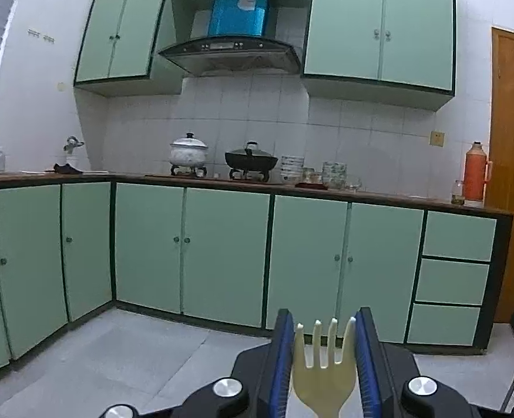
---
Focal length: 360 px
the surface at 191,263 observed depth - 189 centimeters.
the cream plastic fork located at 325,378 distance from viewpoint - 12 centimeters.
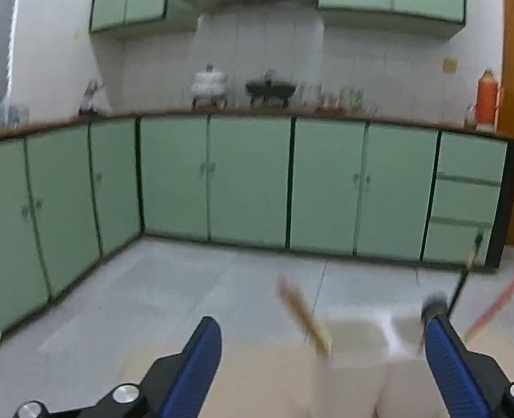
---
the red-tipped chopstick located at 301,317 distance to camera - 25 centimeters.
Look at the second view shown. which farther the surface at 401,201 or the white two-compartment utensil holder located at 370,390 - The surface at 401,201.
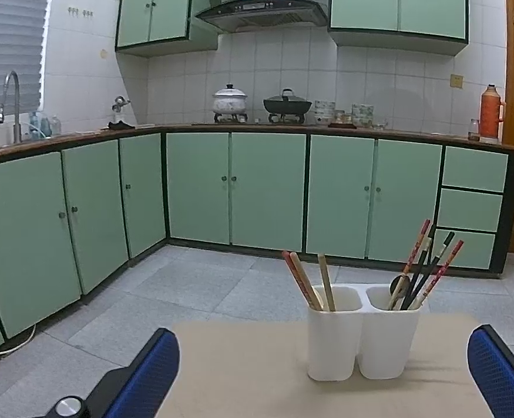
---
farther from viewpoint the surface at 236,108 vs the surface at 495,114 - The surface at 236,108.
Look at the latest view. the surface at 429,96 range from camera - 213 centimeters.
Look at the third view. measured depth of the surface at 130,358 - 125 centimeters.
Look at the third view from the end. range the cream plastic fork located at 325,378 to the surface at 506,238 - 179 centimeters.
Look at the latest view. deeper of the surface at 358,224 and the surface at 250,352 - The surface at 358,224.
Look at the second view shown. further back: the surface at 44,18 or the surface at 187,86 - The surface at 187,86.
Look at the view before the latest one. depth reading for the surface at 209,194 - 204 centimeters.
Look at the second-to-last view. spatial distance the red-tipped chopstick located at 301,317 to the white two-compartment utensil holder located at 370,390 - 12 centimeters.
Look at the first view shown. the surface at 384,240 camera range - 162 centimeters.
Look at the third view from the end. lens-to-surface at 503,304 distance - 197 centimeters.
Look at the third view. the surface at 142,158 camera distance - 207 centimeters.
